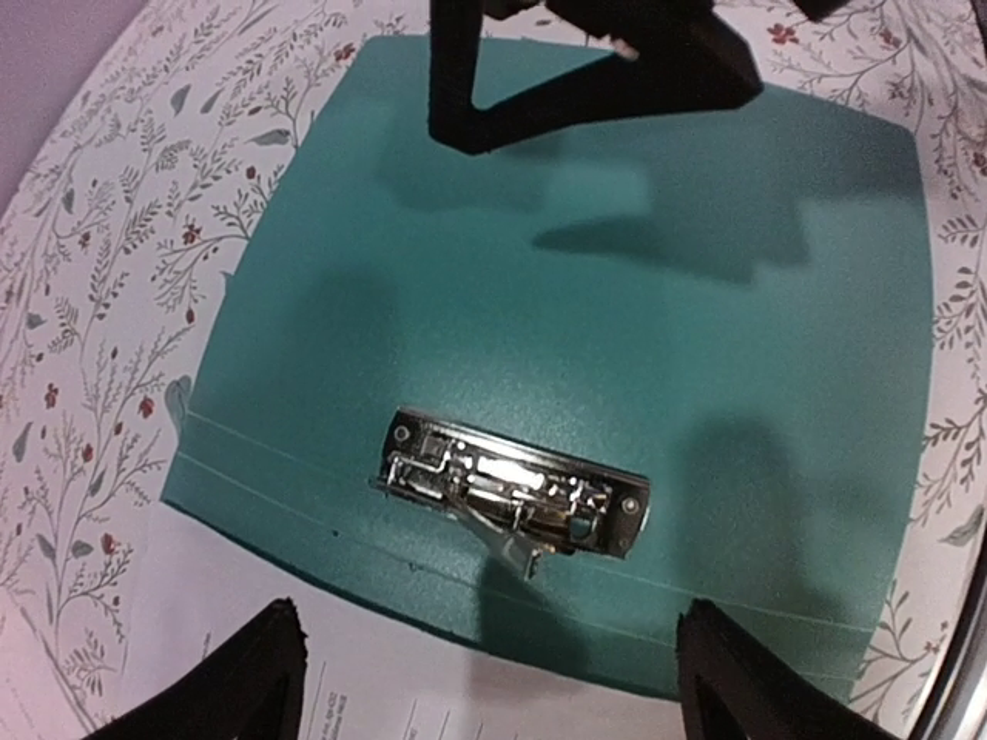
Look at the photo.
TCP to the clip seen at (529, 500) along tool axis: 8.0 cm.
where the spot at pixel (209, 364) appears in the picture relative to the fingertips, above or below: Above.
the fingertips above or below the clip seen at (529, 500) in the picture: Below.
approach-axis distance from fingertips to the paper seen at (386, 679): 4.3 cm.
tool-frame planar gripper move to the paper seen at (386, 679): Left by 3.9 cm, then down by 9.3 cm.
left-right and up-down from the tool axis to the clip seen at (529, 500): Right by 1.3 cm, then down by 3.2 cm.
